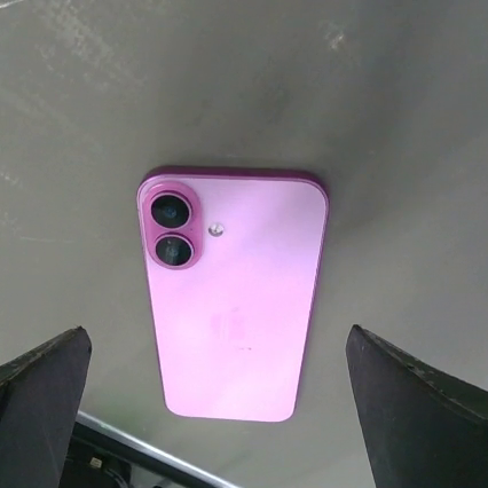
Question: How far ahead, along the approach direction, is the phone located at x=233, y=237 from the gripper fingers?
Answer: Roughly 43 millimeters ahead of the tips.

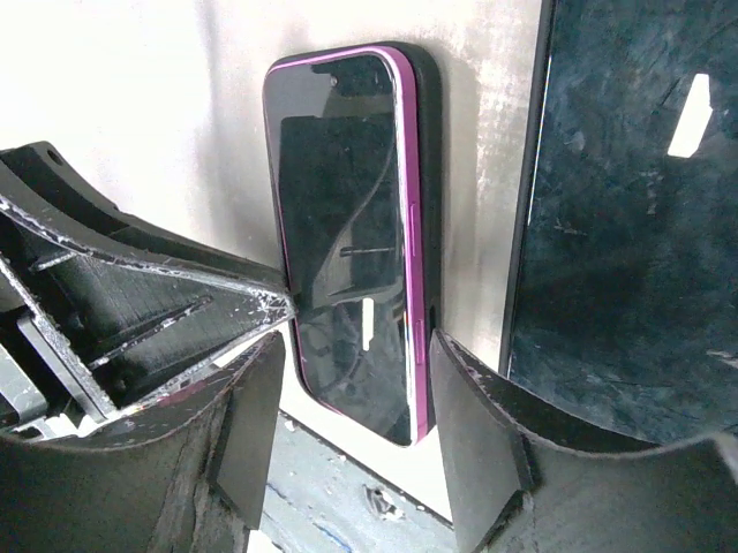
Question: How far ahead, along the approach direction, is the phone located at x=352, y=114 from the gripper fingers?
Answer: Roughly 55 millimeters ahead of the tips.

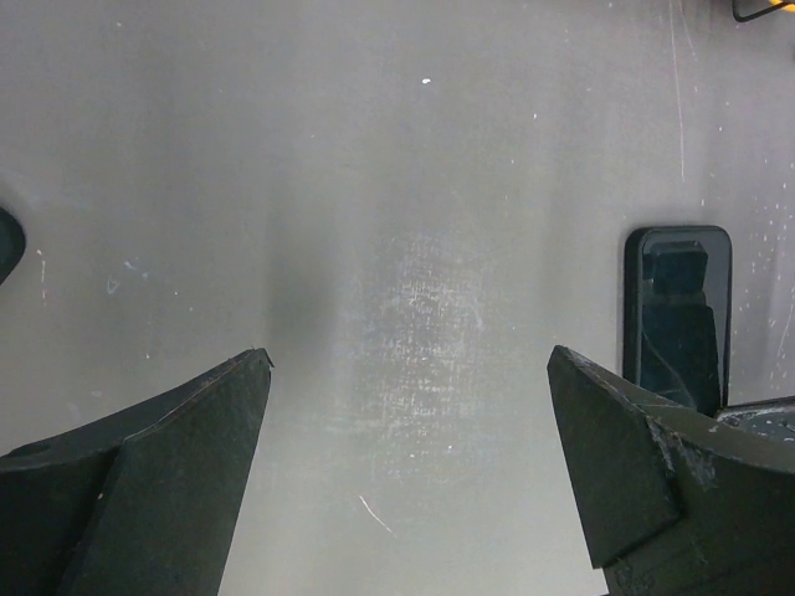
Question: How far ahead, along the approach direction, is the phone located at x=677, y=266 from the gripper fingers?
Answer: Roughly 118 millimeters ahead of the tips.

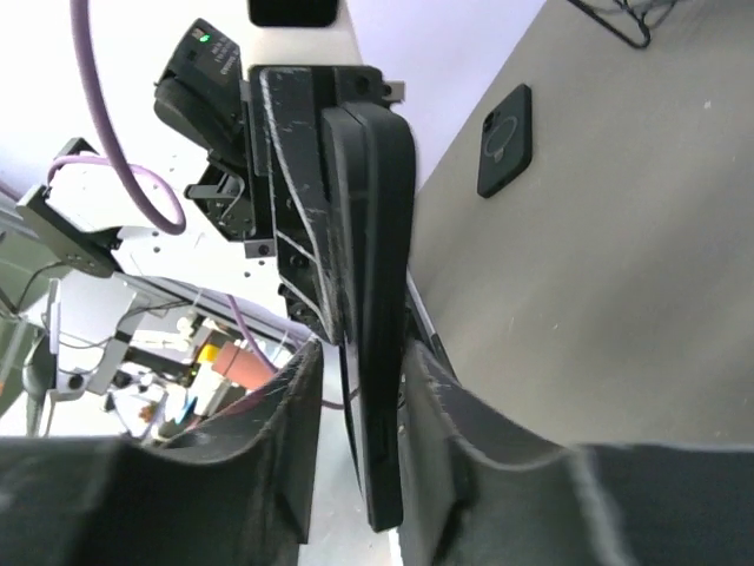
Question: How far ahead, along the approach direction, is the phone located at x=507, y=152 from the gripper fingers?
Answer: Roughly 365 millimeters ahead of the tips.

